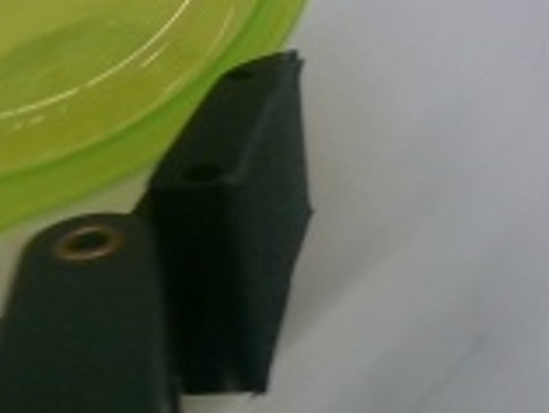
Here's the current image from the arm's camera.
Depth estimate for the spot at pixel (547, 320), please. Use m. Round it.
About 0.16 m.
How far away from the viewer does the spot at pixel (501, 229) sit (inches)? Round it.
The depth is 7 in.
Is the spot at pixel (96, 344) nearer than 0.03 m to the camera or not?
no
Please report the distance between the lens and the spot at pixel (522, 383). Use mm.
Depth: 157 mm.
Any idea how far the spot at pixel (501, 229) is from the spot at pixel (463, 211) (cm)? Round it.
I'd say 1 cm.
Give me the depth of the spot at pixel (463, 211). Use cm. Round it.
It's 18 cm away.
